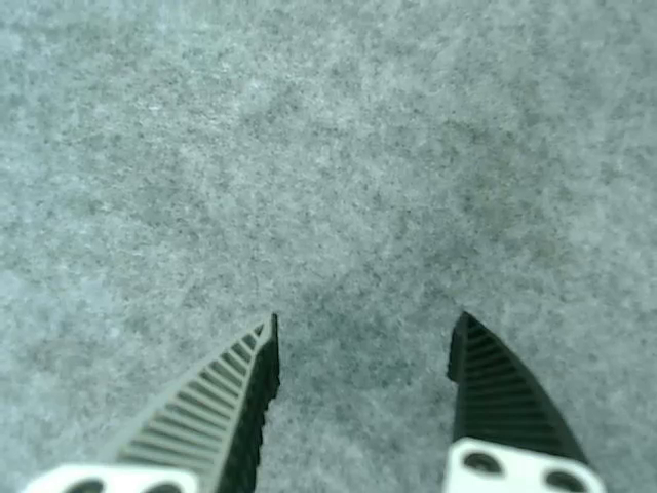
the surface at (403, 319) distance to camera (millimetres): 151
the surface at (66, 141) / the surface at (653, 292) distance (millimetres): 200
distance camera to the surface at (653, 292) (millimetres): 164
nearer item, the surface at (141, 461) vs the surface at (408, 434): surface at (141, 461)
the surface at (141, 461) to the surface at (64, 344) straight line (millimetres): 76
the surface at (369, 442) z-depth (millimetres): 149
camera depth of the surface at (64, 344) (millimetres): 137
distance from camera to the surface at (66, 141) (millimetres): 138
